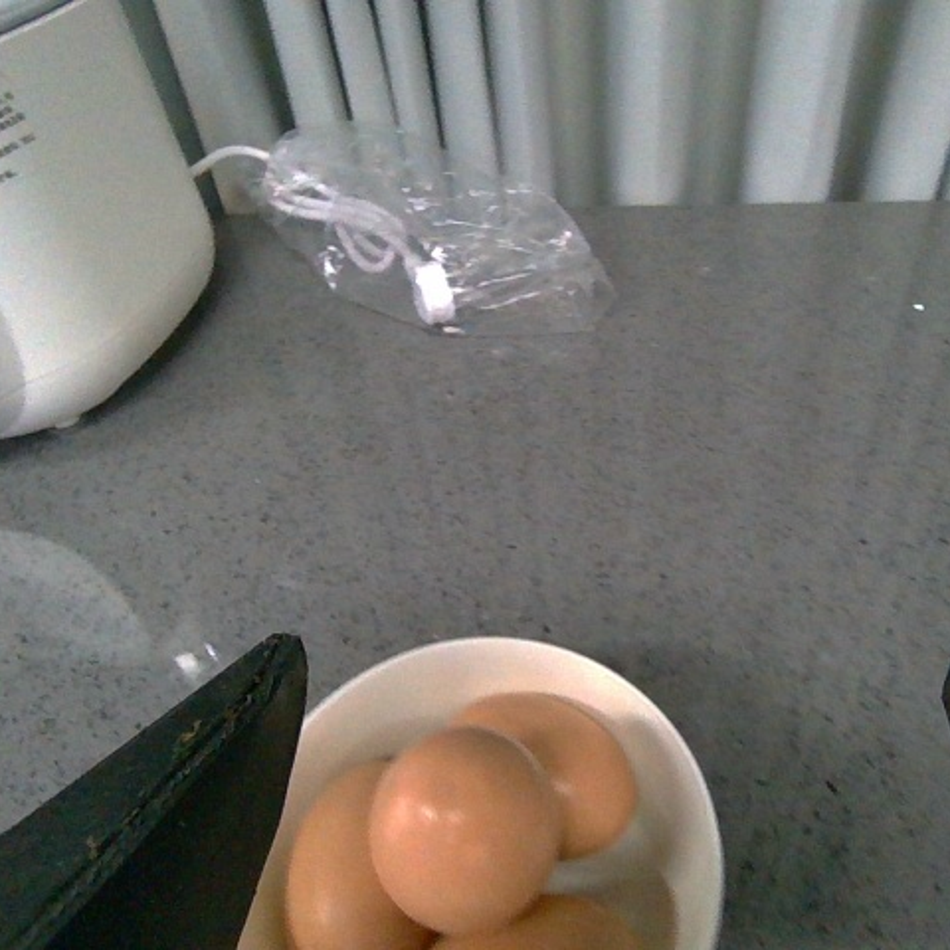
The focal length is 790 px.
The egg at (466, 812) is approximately 41 mm in width.
